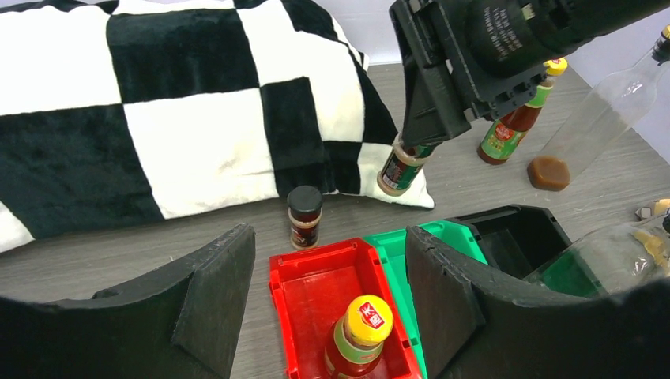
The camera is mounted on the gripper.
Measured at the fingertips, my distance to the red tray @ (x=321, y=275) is 31 centimetres.
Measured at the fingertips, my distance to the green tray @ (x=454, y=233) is 32 centimetres.
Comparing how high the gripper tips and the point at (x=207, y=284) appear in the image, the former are higher.
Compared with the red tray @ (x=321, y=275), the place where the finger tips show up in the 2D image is higher.
